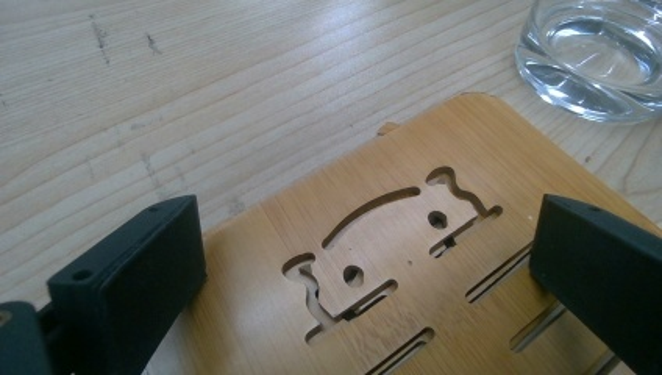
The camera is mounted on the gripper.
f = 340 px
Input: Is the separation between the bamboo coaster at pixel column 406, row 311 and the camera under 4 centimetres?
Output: no
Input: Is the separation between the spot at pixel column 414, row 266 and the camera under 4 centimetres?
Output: no
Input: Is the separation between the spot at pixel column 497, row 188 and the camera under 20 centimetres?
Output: yes
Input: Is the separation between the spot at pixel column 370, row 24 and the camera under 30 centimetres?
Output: yes
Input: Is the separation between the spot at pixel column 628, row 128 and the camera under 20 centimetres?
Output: yes
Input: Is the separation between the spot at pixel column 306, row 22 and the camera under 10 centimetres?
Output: no
